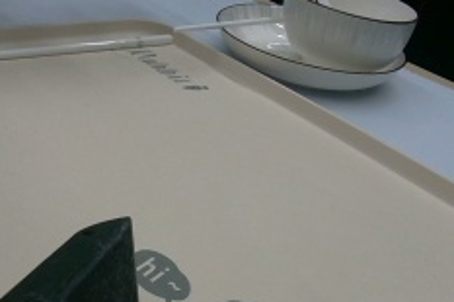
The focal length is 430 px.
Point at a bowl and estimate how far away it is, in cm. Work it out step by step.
Location: (353, 34)
Edges: (283, 10), (406, 41)
Size in the image = sqrt((406 - 283)^2 + (41 - 10)^2) = 127 px
Real size: about 10.4 cm
Depth = focal length * real size / size in the image = 430 * 10.4 / 127 = 35.2 cm
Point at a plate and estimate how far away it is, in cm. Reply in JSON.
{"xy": [316, 73], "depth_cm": 33.6}
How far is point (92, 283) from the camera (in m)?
0.075
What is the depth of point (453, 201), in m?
0.260
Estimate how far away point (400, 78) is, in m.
0.437
